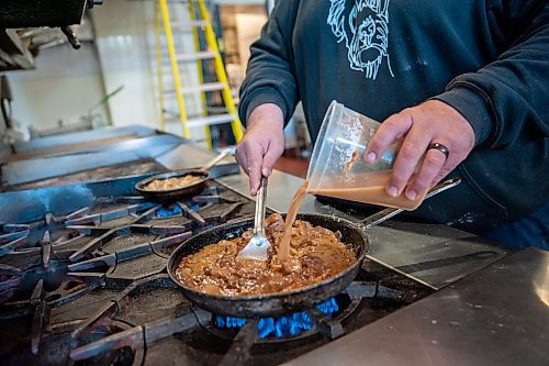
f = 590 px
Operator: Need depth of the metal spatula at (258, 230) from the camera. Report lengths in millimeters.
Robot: About 966 millimeters from the camera.
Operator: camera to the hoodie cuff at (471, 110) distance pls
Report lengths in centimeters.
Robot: Its depth is about 83.6 centimeters.
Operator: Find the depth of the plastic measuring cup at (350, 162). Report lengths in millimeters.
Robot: It's 846 millimeters away.
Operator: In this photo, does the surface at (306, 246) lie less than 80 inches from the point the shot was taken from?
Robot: Yep.
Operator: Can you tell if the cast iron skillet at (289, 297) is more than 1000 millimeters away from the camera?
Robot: Nope.
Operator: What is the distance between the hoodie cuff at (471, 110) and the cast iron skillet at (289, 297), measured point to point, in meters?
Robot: 0.367 meters
